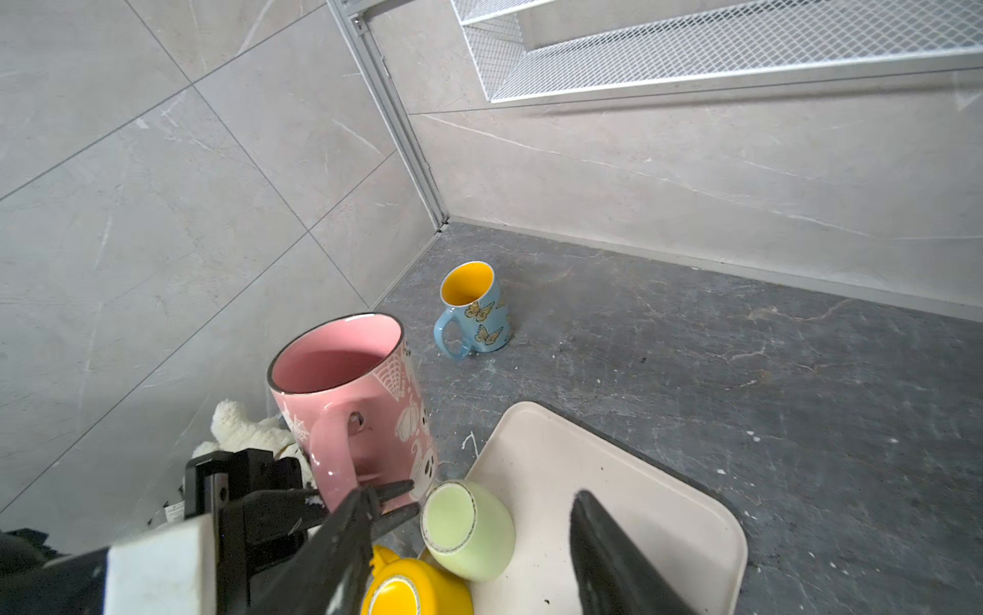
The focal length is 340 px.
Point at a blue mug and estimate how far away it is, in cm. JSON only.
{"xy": [469, 289], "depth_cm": 55.0}
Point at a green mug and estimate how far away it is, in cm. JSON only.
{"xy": [466, 519], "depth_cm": 31.9}
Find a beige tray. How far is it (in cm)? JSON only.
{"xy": [540, 459], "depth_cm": 42.8}
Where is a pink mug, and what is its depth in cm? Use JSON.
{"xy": [387, 445], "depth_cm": 20.6}
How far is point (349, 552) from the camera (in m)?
0.081
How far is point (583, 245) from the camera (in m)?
0.631
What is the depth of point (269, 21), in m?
0.545
